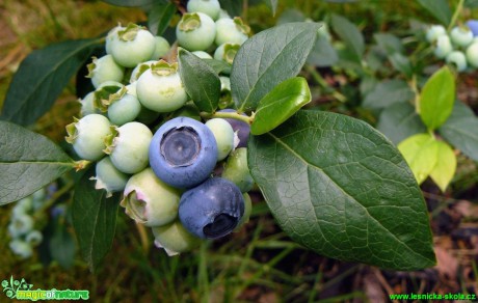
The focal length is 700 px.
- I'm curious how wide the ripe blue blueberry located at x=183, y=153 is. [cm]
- 1.5 cm
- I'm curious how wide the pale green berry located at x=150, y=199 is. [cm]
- 1.3 cm
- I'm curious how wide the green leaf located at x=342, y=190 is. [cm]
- 2.9 cm
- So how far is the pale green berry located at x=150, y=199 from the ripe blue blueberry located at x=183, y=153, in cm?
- 1.3 cm
